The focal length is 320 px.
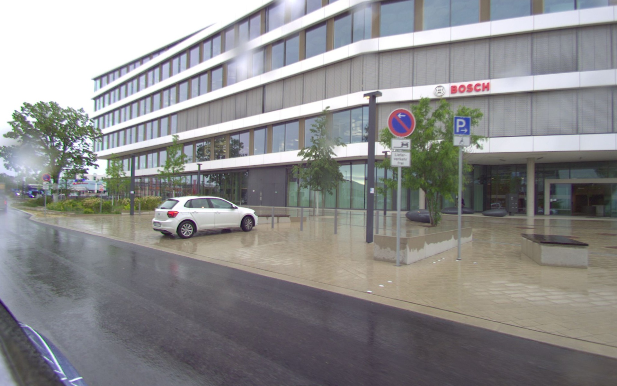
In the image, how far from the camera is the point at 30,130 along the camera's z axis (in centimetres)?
4307

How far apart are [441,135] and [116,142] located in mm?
66499

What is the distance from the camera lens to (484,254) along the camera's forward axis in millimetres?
7905

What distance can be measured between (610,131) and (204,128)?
39.4m

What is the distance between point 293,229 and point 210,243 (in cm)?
379

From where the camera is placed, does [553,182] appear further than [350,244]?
Yes

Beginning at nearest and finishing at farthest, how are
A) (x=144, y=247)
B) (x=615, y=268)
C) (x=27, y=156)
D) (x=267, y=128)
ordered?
(x=615, y=268) < (x=144, y=247) < (x=267, y=128) < (x=27, y=156)

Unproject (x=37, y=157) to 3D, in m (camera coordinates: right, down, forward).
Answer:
(-37.11, -4.62, 44.60)

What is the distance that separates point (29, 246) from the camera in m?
9.96

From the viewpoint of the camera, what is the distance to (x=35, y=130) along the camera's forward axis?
39469mm

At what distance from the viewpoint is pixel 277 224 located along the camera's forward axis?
1638 cm

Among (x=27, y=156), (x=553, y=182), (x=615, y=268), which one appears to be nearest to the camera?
(x=615, y=268)

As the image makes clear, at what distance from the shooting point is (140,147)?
5322 centimetres

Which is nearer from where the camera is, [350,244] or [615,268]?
[615,268]

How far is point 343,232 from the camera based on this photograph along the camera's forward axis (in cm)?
1291

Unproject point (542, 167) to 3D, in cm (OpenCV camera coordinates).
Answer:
(2108, -210, 2834)

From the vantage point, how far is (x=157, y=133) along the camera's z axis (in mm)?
50651

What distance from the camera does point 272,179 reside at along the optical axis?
119 feet

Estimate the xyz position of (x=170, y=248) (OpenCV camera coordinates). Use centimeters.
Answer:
(-440, 180, 1059)

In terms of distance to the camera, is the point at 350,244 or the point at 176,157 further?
the point at 176,157

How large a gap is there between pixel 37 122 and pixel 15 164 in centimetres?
596

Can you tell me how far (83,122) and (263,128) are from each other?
29005 mm

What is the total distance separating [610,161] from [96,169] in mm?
58944
